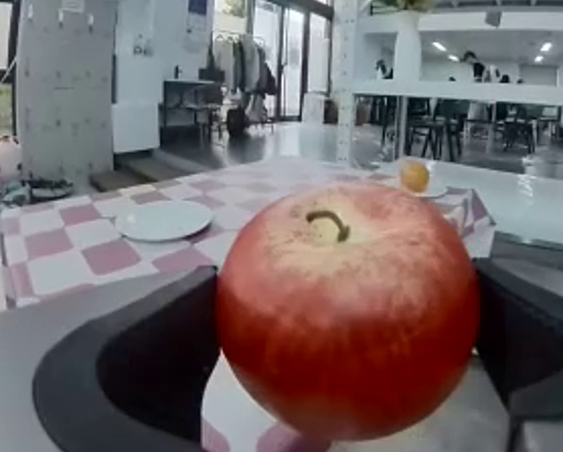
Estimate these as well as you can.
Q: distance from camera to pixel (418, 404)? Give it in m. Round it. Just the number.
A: 0.1
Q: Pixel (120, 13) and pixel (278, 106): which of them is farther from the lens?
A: pixel (278, 106)
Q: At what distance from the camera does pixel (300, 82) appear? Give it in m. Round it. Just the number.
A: 5.7
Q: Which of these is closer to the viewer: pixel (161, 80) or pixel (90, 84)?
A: pixel (90, 84)
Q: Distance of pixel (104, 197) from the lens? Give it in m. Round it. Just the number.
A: 0.6
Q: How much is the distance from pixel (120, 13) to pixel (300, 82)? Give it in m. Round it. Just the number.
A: 3.8
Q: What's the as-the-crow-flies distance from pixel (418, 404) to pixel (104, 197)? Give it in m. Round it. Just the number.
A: 0.7
